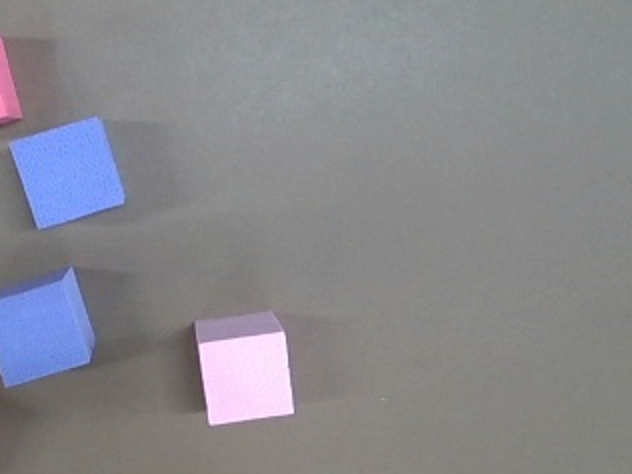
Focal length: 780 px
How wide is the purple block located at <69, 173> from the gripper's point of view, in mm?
I'd estimate 63 millimeters.
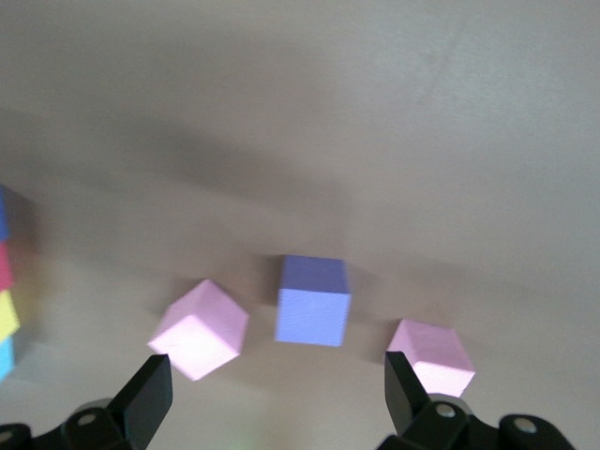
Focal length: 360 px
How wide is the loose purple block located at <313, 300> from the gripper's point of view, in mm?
I'd estimate 64 millimeters.
